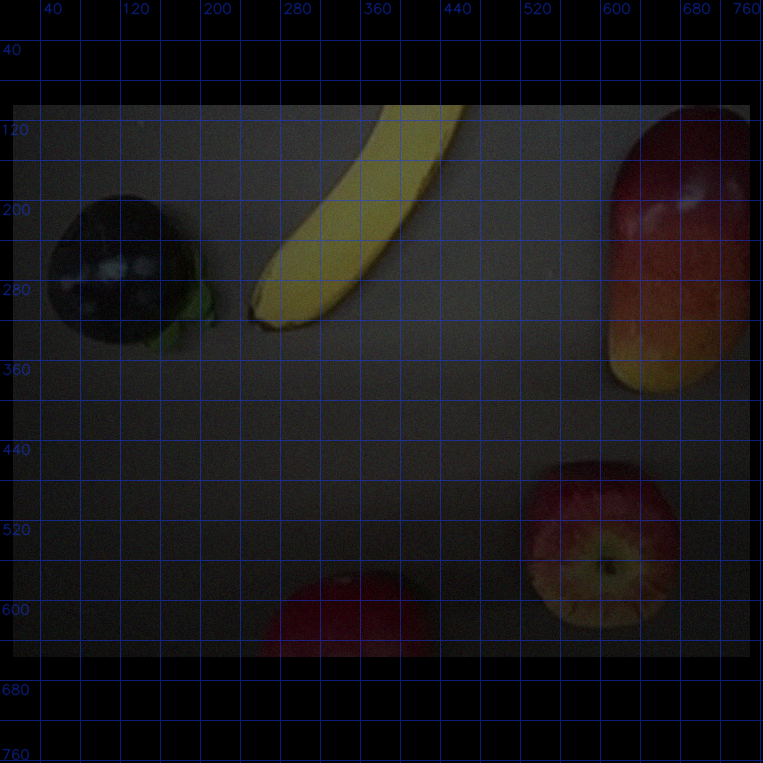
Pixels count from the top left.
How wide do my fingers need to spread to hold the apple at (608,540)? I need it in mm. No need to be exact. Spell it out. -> Sixty-five millimetres.
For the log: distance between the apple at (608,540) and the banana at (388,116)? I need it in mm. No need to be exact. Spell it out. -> One hundred ninety-eight millimetres.
